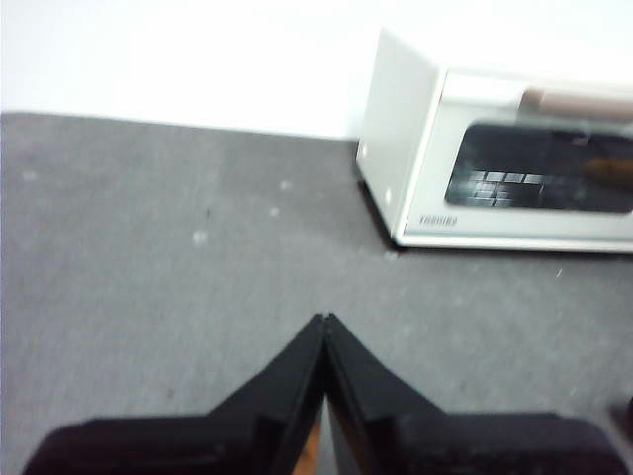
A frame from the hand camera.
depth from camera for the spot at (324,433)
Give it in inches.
About 11.9 inches.
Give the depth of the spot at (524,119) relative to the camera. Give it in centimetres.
About 40.6 centimetres.
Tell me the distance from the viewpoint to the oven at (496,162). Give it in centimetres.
About 43.3 centimetres.
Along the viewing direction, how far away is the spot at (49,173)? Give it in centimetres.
About 54.8 centimetres.
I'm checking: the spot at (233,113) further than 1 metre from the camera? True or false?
False.
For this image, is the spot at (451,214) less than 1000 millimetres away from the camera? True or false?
True.
